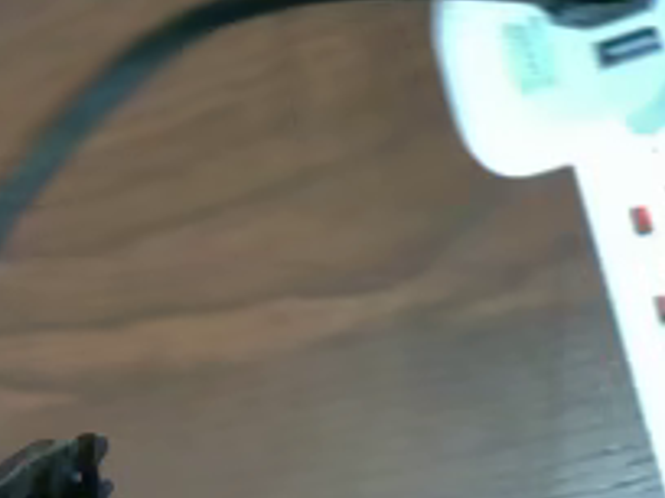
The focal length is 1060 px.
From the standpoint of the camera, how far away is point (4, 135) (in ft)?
1.262

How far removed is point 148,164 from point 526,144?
160 mm

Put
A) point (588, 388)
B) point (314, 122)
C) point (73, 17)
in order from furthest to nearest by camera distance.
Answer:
point (73, 17) → point (314, 122) → point (588, 388)

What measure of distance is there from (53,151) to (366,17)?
12.2 centimetres

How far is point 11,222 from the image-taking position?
1.273 feet

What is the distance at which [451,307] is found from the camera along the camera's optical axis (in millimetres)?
307

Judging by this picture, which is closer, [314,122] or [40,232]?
[314,122]

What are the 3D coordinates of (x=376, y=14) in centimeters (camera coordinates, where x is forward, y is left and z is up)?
(30.6, -1.3, 6.7)

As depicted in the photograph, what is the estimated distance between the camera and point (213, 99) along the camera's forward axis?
13.35 inches

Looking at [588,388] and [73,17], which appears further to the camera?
[73,17]

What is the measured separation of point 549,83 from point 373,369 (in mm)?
128

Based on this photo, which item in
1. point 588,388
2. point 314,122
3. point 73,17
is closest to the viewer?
point 588,388

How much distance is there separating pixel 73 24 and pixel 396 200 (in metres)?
0.127

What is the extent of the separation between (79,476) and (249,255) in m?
0.240

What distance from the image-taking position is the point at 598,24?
0.211 m

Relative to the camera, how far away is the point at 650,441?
0.283 metres

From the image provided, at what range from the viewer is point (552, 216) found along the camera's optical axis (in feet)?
0.942

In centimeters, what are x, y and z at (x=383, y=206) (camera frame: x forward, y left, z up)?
(31.4, -1.5, 1.2)

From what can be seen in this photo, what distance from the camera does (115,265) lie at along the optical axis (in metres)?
0.368

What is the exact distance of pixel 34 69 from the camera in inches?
14.74

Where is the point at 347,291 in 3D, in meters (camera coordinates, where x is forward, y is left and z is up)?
(0.325, -0.006, -0.012)

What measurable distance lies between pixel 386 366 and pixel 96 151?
12.0 centimetres
